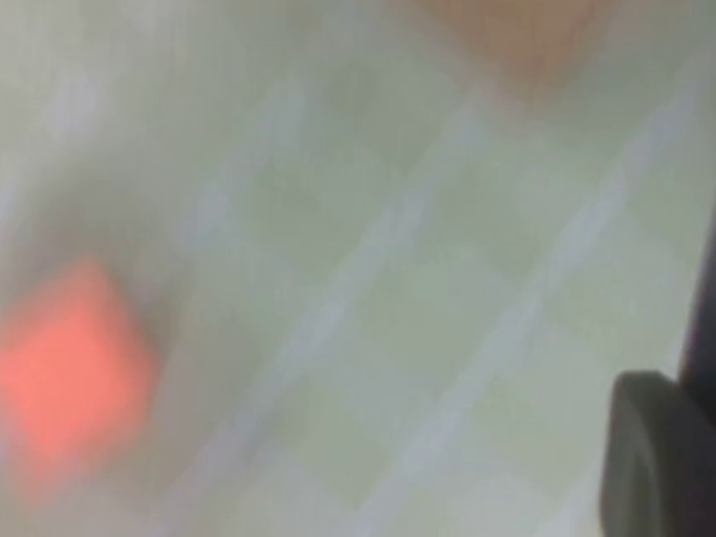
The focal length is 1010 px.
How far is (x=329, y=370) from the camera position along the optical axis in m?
0.32

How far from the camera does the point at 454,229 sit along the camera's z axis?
1.101 ft

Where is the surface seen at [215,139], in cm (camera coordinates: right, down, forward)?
(-4.5, -4.1, 32.2)

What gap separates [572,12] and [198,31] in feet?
0.42

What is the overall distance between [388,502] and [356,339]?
0.05 metres

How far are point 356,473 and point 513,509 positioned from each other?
0.05 m

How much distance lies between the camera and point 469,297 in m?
0.33

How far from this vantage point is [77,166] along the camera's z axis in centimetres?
31.3

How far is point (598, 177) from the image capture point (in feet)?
1.14

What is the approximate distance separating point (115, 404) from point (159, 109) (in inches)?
3.65

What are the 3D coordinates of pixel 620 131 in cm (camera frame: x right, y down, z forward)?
(9.0, -4.7, 35.1)

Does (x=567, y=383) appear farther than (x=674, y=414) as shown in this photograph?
Yes

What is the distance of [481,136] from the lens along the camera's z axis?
34.1 centimetres

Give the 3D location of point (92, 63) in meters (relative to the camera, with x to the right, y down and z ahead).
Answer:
(-0.083, -0.064, 0.317)

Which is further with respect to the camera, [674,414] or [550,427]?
[550,427]

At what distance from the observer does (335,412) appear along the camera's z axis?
1.052ft

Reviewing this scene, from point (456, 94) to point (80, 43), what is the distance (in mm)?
123

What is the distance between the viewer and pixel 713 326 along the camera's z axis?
0.381 ft

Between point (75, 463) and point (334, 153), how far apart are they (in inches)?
4.92

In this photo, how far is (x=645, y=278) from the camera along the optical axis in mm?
348
